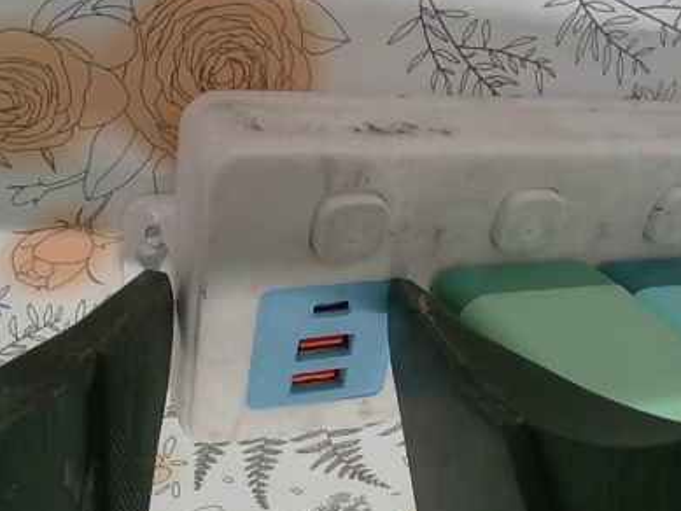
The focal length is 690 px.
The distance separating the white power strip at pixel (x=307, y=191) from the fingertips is 29 millimetres.
